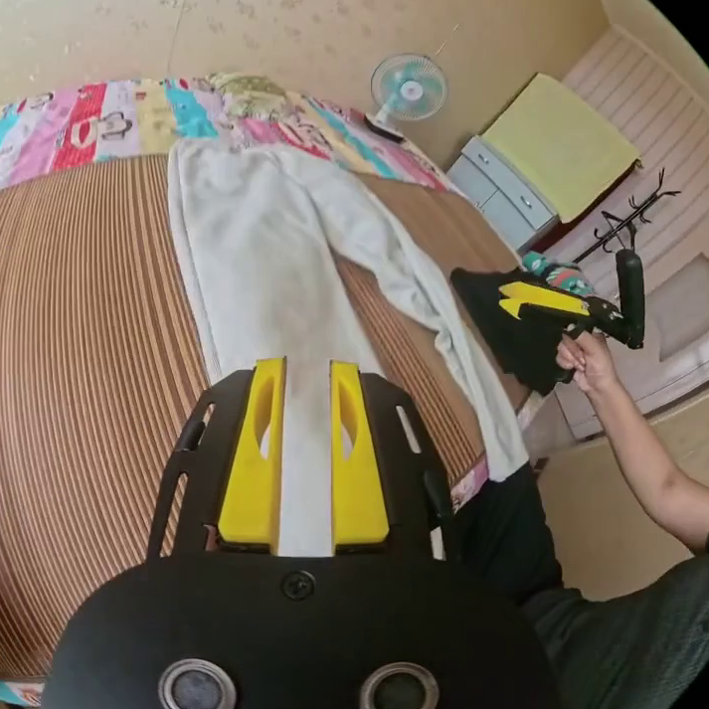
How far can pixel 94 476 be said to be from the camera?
0.202 meters

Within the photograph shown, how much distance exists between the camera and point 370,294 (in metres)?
0.563

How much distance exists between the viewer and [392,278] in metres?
0.570

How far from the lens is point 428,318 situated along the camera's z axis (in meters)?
0.570

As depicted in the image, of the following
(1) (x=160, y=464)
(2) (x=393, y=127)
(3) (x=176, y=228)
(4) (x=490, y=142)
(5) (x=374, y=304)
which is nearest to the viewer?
(1) (x=160, y=464)

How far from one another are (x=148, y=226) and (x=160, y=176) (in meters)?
0.182

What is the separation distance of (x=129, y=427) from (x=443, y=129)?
2.734 metres

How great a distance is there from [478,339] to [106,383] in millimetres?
795

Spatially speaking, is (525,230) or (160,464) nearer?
(160,464)

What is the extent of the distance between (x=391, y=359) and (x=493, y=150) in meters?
2.604

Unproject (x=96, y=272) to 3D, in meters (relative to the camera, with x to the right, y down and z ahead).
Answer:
(-0.381, -0.131, 0.296)

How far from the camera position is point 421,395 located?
490 millimetres

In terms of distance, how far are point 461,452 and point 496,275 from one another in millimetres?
603

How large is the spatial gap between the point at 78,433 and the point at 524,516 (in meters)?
0.865

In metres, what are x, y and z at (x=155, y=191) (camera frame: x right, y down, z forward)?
(-0.386, -0.339, 0.416)

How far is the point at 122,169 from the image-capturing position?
398 millimetres

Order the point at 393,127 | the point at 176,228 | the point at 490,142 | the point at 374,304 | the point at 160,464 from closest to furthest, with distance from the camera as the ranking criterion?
the point at 160,464 → the point at 176,228 → the point at 374,304 → the point at 393,127 → the point at 490,142

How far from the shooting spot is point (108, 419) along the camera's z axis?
237 millimetres

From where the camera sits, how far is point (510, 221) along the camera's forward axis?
207.8 cm

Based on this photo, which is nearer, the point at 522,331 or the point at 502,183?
the point at 522,331

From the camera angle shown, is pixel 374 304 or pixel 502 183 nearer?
pixel 374 304

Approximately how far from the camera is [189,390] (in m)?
0.307

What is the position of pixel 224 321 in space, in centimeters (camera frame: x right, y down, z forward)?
(-17.9, -4.7, 35.9)
